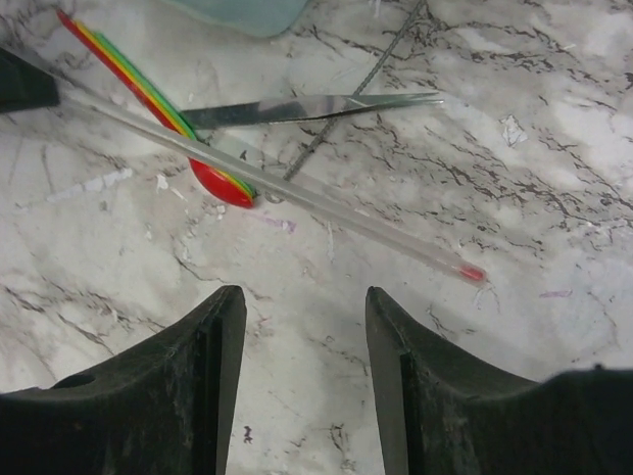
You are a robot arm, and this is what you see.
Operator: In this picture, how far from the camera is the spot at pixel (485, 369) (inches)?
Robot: Roughly 3.1 in from the viewpoint.
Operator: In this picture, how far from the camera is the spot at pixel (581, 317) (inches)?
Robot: Roughly 6.6 in from the viewpoint.
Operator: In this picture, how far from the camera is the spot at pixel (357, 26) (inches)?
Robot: Roughly 7.2 in from the viewpoint.
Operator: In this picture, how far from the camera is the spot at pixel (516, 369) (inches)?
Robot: Roughly 7.0 in from the viewpoint.
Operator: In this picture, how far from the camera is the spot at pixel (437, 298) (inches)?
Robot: Roughly 7.2 in from the viewpoint.
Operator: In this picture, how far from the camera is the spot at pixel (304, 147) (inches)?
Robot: Roughly 7.7 in from the viewpoint.
